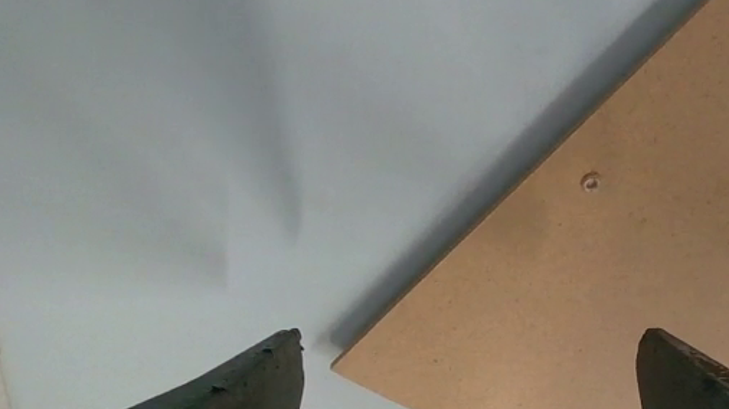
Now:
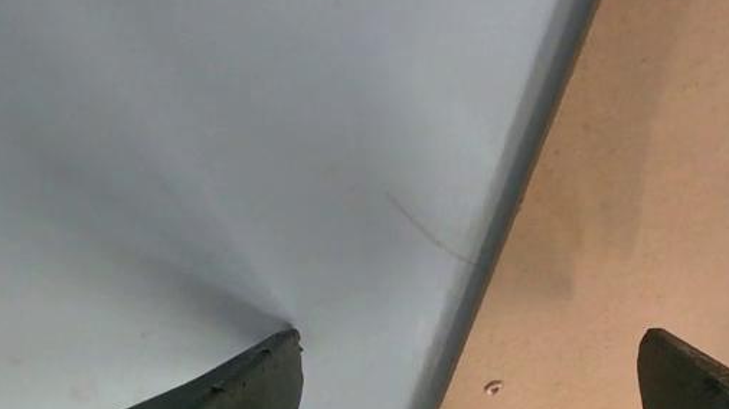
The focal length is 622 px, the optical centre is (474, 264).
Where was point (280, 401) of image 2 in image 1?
on the gripper
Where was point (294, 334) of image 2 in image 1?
on the gripper
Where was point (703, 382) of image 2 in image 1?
on the gripper
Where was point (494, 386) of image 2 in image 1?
out of view
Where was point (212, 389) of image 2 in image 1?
on the gripper
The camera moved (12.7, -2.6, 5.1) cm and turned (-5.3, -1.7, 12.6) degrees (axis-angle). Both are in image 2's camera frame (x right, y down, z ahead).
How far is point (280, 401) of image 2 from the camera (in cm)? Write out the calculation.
Same point in image 1: it moves with the camera, so can't triangulate
Depth by eye ≈ 13.3 cm
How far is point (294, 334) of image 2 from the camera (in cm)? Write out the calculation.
Same point in image 1: it moves with the camera, so can't triangulate
Depth by eye ≈ 14.3 cm
